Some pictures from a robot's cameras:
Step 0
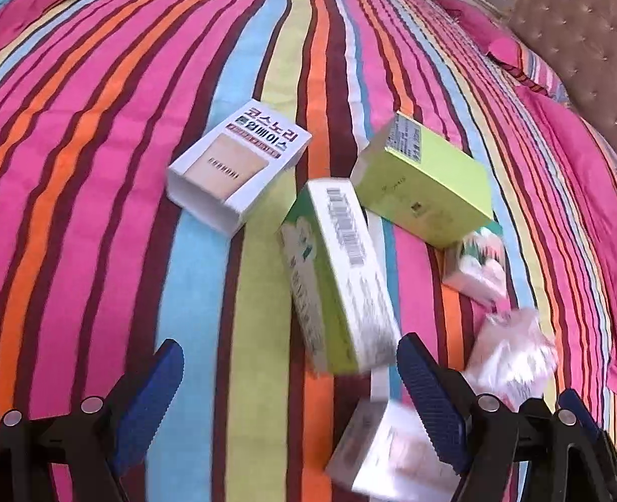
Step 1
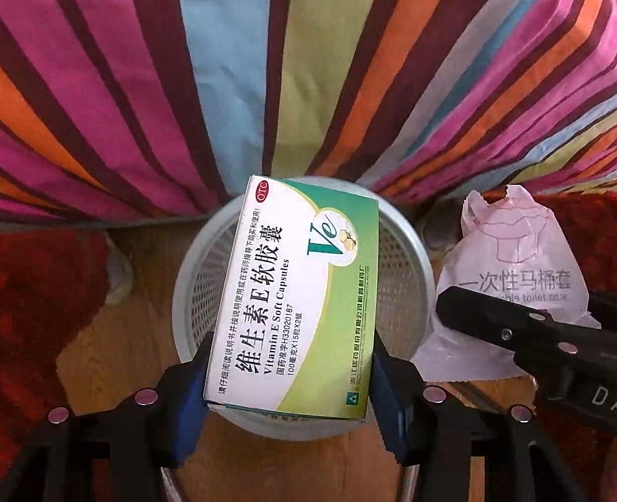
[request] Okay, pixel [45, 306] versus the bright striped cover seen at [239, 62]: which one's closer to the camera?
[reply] the bright striped cover seen at [239, 62]
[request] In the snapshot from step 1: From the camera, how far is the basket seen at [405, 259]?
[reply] 30.8 centimeters
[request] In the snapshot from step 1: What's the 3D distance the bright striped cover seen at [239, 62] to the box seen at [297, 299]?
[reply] 9.6 centimeters
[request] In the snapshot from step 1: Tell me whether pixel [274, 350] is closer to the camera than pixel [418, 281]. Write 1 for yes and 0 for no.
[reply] 1
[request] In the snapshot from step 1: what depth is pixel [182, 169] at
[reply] 18.3 centimeters
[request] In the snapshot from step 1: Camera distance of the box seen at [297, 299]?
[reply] 9.8 centimeters
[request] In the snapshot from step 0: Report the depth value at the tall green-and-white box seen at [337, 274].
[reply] 12.2 centimeters
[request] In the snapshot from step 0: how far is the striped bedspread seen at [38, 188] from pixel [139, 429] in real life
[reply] 16.8 centimeters
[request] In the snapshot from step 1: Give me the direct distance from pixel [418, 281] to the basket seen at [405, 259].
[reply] 2.7 centimeters
